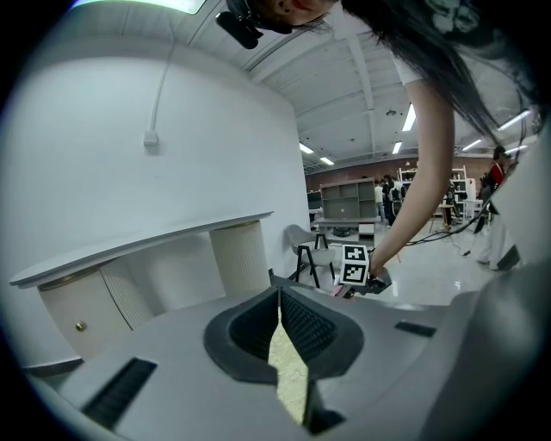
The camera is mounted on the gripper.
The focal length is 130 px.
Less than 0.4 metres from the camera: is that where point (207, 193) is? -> no
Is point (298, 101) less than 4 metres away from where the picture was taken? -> yes
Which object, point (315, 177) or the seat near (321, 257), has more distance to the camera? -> point (315, 177)
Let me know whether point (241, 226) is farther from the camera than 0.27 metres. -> yes
